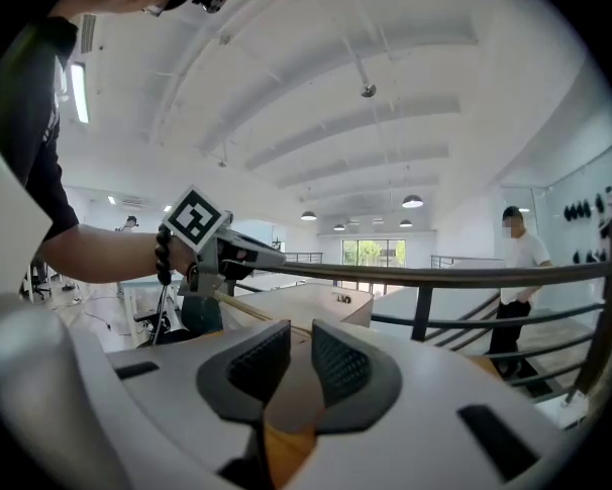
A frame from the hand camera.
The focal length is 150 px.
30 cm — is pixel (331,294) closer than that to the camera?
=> no
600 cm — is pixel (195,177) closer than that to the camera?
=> yes
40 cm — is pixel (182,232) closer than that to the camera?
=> yes
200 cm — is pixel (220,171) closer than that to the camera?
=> no
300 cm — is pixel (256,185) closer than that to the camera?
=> no
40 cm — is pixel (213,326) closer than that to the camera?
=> no
